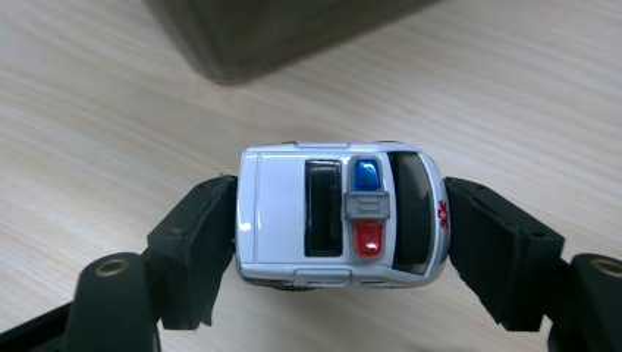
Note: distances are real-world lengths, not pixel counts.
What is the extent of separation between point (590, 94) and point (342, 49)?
0.148 meters

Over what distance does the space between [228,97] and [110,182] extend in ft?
0.253

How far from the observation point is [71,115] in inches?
7.03

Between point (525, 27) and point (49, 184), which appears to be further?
point (525, 27)

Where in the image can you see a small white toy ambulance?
(341, 213)

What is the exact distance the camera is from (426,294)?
152 mm

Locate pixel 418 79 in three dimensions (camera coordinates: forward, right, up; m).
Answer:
(0.188, 0.064, 0.057)

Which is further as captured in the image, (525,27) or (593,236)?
(525,27)

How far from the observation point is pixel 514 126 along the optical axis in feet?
0.587

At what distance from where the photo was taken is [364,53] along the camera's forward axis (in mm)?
193

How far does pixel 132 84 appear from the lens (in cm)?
18.5

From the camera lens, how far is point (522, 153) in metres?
0.174

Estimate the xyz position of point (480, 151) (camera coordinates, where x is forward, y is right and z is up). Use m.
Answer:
(0.174, 0.093, 0.013)

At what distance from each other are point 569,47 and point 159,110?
9.82 inches

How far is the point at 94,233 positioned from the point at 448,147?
190 mm

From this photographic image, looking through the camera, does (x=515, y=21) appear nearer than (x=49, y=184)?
No

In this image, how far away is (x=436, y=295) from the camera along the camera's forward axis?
15.2cm

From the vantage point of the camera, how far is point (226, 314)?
149 millimetres
